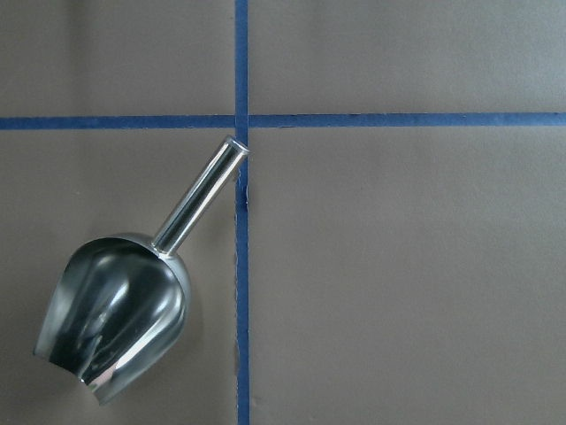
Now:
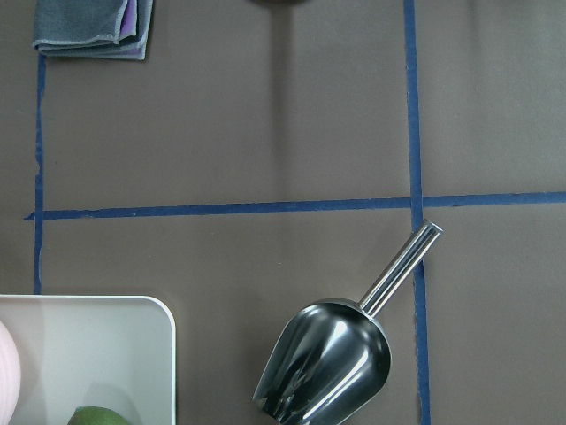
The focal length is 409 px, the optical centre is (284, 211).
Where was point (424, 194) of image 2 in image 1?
[250, 112]
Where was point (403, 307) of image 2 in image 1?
[221, 245]
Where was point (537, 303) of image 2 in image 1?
[368, 240]
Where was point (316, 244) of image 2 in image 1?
[121, 170]
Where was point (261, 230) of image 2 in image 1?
[54, 151]
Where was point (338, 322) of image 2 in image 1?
[126, 260]
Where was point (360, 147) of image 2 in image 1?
[176, 50]
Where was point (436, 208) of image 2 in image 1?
[263, 129]
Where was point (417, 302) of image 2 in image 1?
[238, 239]
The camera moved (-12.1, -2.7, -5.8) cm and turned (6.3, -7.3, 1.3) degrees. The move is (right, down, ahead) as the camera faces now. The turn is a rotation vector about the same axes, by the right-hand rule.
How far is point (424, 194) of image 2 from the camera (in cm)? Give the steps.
In image 1: (250, 112)
Lens distortion: small
Corrected for the turn = (250, 112) rotated by (-6.3, 7.3, -1.3) degrees = (301, 159)
Parallax in x = 301 - 424 = -123 px
Pixels from centre = 301 - 284 = 17 px
Depth = (focal length * move right - pixels from centre * move ahead) / parallax = (409 * (-12.1) - 17 * (-5.8)) / (-123) = (-4948.9 - (-98.6)) / (-123) = -4850.3 / (-123) = 39.4 cm
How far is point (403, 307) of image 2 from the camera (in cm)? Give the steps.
In image 1: (221, 245)
Lens distortion: small
Corrected for the turn = (221, 245) rotated by (-6.3, 7.3, -1.3) degrees = (274, 291)
Parallax in x = 274 - 403 = -129 px
Pixels from centre = 274 - 284 = -10 px
Depth = (focal length * move right - pixels from centre * move ahead) / parallax = (409 * (-12.1) - (-10) * (-5.8)) / (-129) = (-4948.9 - 58) / (-129) = -5006.9 / (-129) = 38.8 cm
